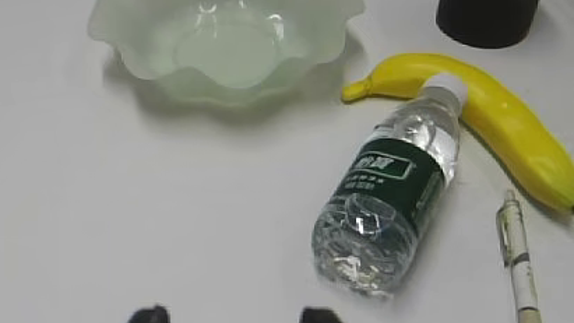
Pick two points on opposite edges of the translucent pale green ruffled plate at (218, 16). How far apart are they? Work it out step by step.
True size ≈ 19.9 cm
Edge pixels: (95, 6), (346, 28)
Size in pixels = √((346 − 95)² + (28 − 6)²) = 252 px
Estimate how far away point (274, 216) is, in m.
0.45
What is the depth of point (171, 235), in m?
0.45
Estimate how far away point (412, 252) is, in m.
0.39
